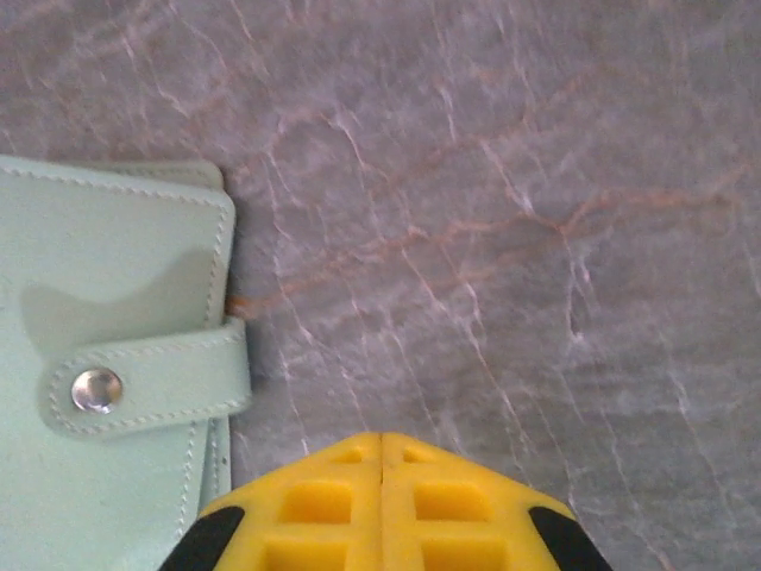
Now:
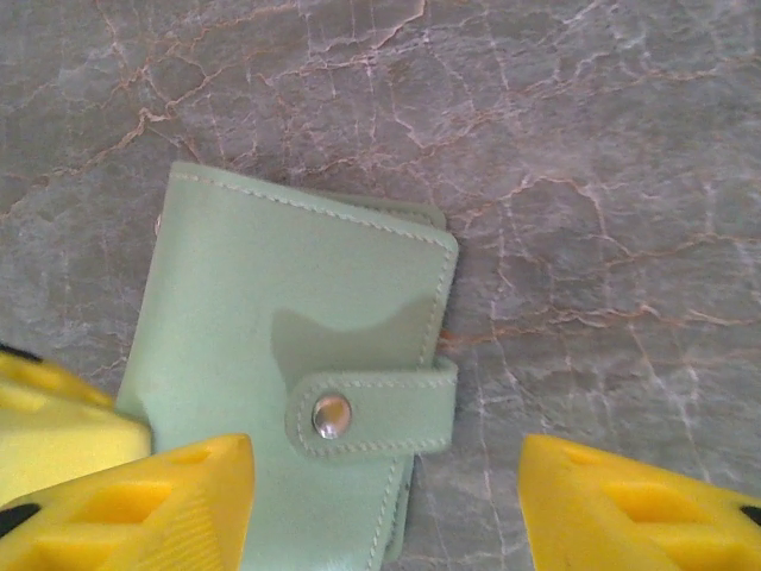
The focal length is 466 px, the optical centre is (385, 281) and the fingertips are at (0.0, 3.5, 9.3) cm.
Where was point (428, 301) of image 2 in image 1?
[205, 263]
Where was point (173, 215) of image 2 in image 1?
out of view
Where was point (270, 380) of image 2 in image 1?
[23, 360]
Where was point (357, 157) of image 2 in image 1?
[133, 139]
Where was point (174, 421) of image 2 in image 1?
out of view
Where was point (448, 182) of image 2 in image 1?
[215, 144]
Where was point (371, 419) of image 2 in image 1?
[145, 389]
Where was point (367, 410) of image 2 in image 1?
[139, 379]
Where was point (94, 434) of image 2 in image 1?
out of view
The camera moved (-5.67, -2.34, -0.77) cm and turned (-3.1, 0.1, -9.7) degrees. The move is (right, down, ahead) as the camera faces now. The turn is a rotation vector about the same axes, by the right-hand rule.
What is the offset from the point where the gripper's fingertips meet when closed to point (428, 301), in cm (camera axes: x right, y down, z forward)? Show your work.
Same point in image 1: (205, 263)
Lens distortion: small
Corrected for the turn = (205, 263) rotated by (3.1, -0.1, 9.7) degrees = (211, 207)
Shift in x = 211 - 428 = -217 px
Pixels from centre = 211 - 385 = -174 px
Depth = (focal length * move right - pixels from centre * move ahead) / shift = (466 * (-5.67) - (-174) * (-0.77)) / (-217) = (-2642.22 - 133.98) / (-217) = -2776.2 / (-217) = 12.8 cm
Right of the camera = (x - centre x) * depth / focal length = (428 - 385) * 12.8 / 466 = 1.2 cm
Down from the camera = (y - centre y) * depth / focal length = (301 - 281) * 12.8 / 466 = 0.5 cm
Offset = (right, down, depth) - fingertips = (1.2, 0.5, 12.8) - (0.0, 3.5, 9.3) = (1.2, -3.0, 3.5) cm
Would the fingertips close on that exact spot? no
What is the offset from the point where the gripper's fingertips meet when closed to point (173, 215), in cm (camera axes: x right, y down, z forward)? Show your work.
Same point in image 1: out of view, so can't triangulate
Estimated depth: about 10.8 cm
Right of the camera = (x - centre x) * depth / focal length = (173 - 385) * 10.8 / 466 = -4.9 cm
Down from the camera = (y - centre y) * depth / focal length = (215 - 281) * 10.8 / 466 = -1.5 cm
Offset = (right, down, depth) - fingertips = (-4.9, -1.5, 10.8) - (0.0, 3.5, 9.3) = (-4.9, -5.0, 1.5) cm
Would the fingertips close on that exact spot? no
